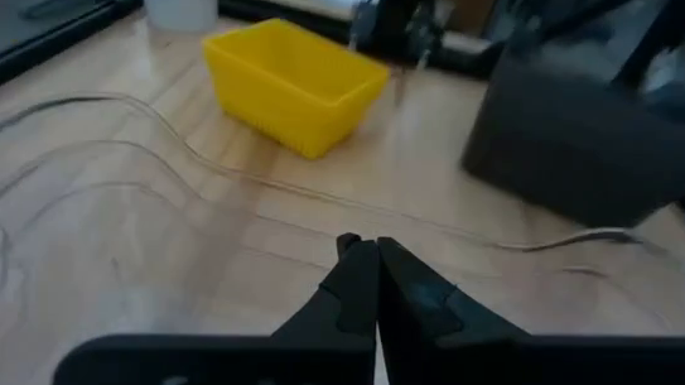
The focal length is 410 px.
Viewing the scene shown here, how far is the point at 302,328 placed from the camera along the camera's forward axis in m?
0.060

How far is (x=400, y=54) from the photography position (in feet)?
1.923

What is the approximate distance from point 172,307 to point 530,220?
311 millimetres

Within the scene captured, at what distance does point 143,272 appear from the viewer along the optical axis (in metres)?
0.261

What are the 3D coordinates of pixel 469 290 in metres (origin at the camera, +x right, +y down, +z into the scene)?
(0.095, 0.073, 0.304)

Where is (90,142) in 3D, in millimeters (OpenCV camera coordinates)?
(-215, -43, 346)

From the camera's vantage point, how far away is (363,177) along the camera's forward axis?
14.82 inches

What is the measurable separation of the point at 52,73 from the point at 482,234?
447 millimetres

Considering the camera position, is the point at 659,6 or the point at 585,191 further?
the point at 659,6

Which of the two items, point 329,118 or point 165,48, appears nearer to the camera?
point 329,118

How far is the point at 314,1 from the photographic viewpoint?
0.694 m

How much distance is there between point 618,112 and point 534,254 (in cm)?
13.1

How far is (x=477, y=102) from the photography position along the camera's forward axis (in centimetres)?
53.9

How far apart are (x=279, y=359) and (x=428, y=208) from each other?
1.105 ft

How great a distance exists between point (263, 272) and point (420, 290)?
218 millimetres

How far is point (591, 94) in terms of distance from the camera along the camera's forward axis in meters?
0.323

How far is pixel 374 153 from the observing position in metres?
0.407

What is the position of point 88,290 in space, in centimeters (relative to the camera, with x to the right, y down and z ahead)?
(-15.2, 5.9, 24.4)

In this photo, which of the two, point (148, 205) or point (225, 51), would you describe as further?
point (225, 51)

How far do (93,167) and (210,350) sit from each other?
34.7 cm

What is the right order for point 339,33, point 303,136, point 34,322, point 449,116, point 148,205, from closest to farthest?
point 34,322 → point 148,205 → point 303,136 → point 449,116 → point 339,33

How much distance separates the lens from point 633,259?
0.370 meters

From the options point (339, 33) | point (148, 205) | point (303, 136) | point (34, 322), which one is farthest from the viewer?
point (339, 33)
